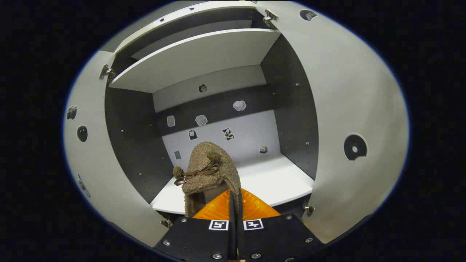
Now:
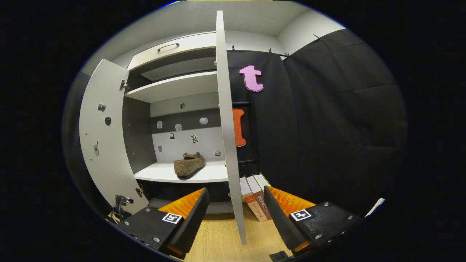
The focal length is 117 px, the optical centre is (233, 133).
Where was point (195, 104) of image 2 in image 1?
[222, 84]
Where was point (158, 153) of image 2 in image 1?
[177, 162]
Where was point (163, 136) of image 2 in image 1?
[179, 136]
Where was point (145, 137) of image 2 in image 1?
[151, 142]
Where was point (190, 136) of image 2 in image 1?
[221, 131]
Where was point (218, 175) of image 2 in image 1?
[294, 189]
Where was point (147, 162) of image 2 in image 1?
[164, 177]
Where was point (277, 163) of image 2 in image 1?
hidden
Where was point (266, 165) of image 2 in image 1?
hidden
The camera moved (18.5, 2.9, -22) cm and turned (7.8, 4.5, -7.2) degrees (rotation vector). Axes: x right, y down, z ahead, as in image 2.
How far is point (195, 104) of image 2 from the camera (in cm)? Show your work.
In image 1: (222, 84)
Lens distortion: too large to triangulate
Estimated depth ≈ 69.3 cm
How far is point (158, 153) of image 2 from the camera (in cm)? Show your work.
In image 1: (177, 162)
Lens distortion: too large to triangulate
Estimated depth ≈ 68.8 cm
